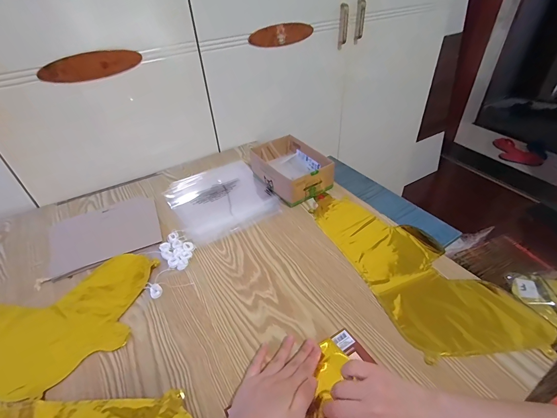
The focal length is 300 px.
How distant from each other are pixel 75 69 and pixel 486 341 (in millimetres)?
867

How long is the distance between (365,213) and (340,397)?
0.379 meters

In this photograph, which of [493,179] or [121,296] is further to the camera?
[493,179]

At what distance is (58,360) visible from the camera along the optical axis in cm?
41.7

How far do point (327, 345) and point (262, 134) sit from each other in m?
0.702

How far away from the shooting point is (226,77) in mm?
786

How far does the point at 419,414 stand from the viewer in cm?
30.5

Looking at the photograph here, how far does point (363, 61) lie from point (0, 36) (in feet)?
4.293

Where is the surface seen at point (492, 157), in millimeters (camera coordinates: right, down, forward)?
(1684, -403, 2323)

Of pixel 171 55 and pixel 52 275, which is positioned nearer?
pixel 52 275

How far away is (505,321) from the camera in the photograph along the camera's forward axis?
0.432 meters

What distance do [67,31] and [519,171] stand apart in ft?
9.083

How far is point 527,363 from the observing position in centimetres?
38.9

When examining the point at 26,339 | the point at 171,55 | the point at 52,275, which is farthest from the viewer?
the point at 171,55

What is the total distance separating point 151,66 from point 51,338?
562 millimetres

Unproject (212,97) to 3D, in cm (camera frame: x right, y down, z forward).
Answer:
(-17.7, -30.1, 79.7)

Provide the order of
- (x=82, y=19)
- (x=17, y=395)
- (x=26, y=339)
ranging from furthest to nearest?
(x=82, y=19) → (x=26, y=339) → (x=17, y=395)

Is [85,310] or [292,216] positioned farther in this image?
[292,216]

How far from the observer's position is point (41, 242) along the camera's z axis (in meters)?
0.606

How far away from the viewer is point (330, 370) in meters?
0.379

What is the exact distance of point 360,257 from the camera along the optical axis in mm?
532

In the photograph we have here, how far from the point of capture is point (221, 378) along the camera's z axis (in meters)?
0.390

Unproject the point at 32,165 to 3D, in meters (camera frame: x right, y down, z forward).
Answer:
(-0.542, -0.095, 0.651)
